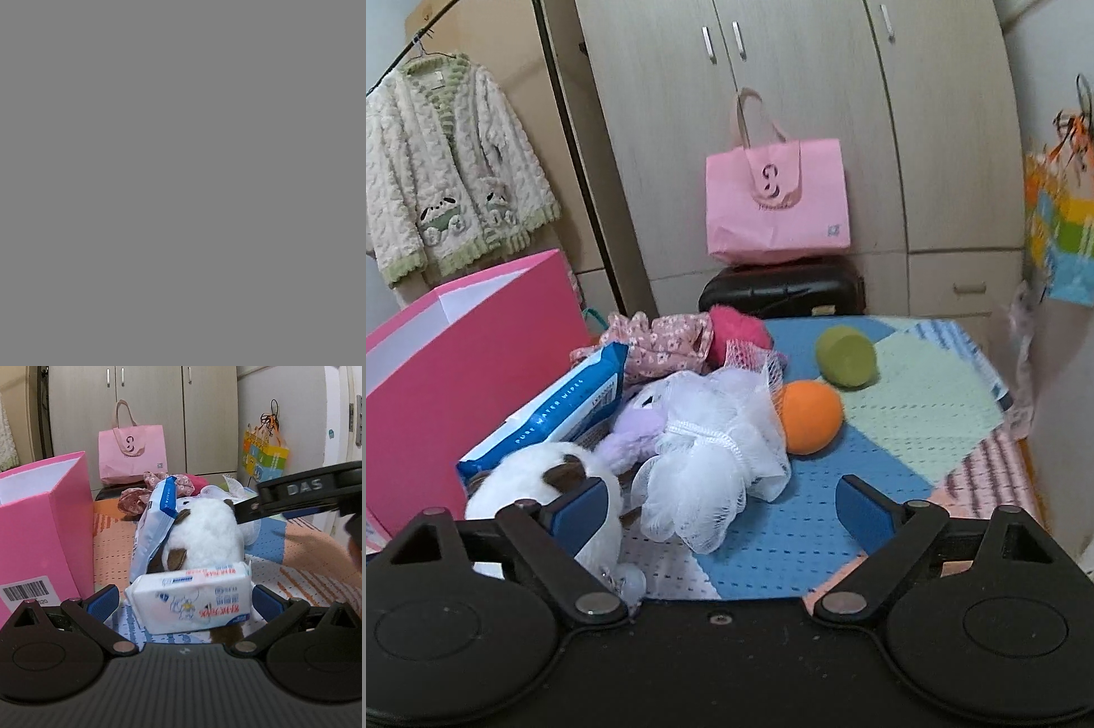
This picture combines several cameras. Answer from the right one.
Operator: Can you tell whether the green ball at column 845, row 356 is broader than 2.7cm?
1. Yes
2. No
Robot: 1.
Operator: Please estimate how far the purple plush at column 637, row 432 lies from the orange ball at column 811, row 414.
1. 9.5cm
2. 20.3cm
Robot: 1.
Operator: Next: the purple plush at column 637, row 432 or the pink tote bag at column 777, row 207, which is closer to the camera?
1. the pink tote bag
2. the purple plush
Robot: 2.
